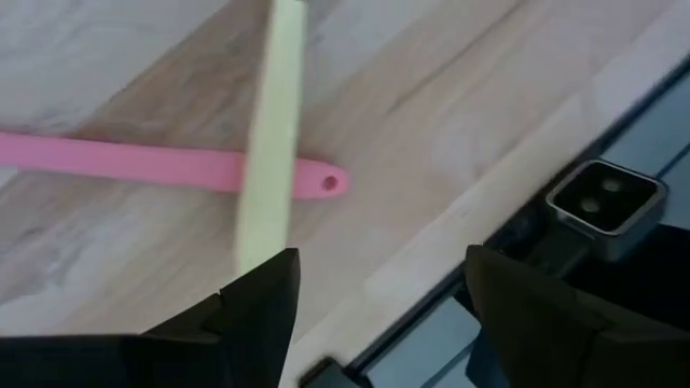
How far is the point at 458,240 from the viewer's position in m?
0.200

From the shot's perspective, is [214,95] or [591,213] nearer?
[214,95]

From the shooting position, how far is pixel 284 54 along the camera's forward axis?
4.80 inches

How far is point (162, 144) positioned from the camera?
0.123m

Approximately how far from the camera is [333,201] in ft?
0.524

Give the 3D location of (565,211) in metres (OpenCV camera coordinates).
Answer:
(0.125, 0.008, 0.199)

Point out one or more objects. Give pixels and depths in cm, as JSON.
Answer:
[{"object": "cream stick", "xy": [270, 128], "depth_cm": 12.5}, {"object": "table", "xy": [453, 97], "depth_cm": 16.4}, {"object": "pink spatula", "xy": [141, 167], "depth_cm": 11.9}]

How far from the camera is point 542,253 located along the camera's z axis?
0.204 meters

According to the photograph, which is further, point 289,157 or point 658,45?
point 658,45

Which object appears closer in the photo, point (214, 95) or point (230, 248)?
point (214, 95)

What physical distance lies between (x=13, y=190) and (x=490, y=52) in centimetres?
19.3

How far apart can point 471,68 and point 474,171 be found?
0.175ft

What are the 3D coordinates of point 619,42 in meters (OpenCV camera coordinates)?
(0.155, -0.088, 0.197)

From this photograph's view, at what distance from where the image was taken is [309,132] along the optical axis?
0.470 feet

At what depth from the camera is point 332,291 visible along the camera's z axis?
0.585 feet

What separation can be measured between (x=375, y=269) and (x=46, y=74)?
5.98 inches

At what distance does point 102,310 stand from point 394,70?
0.152 metres

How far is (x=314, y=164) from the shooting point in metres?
0.144
